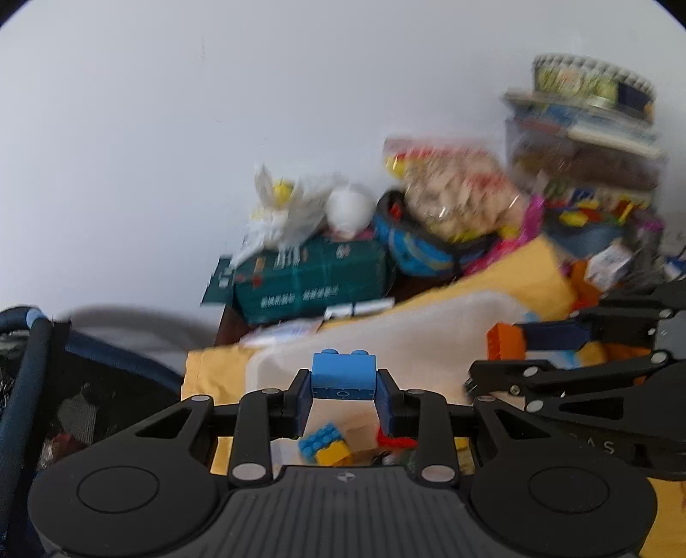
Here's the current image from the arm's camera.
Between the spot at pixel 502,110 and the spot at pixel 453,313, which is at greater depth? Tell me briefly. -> That would be the spot at pixel 502,110.
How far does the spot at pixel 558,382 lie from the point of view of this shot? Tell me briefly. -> Roughly 10.2 cm.
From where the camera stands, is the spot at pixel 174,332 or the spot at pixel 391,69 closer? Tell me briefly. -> Pretty sure it's the spot at pixel 391,69.
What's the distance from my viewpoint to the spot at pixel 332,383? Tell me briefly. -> Somewhere near 13.0 cm.
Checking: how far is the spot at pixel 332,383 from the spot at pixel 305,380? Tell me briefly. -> Just about 1.2 cm.
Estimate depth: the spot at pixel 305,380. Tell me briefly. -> Its depth is about 12.5 cm.
